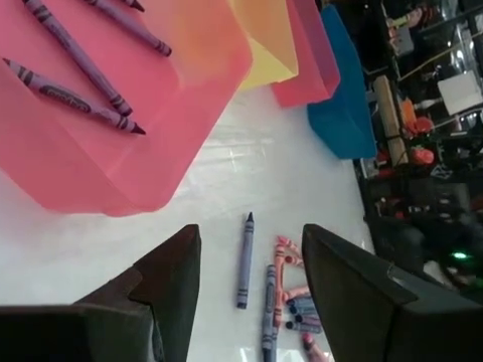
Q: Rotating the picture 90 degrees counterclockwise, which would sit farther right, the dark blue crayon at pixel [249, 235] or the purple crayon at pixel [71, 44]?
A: The dark blue crayon.
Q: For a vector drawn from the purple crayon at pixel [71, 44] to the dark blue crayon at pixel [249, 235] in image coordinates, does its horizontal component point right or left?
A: Right.
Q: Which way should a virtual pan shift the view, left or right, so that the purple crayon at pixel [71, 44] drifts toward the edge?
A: Right.
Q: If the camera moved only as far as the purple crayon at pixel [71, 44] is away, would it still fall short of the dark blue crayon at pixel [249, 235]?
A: Yes.
